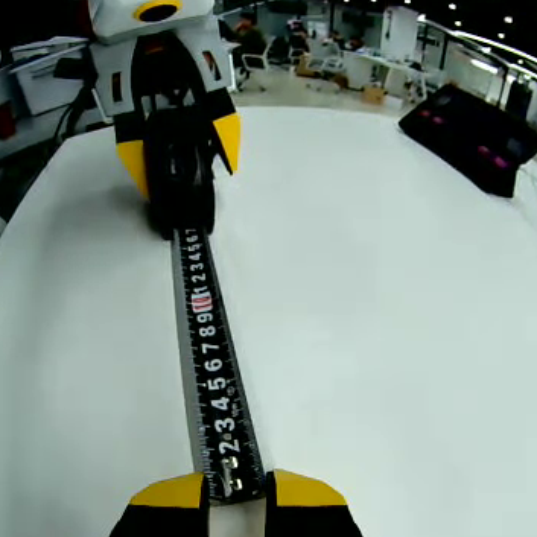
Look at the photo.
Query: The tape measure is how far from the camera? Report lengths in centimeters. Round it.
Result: 13
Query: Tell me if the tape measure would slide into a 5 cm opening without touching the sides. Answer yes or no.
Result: yes
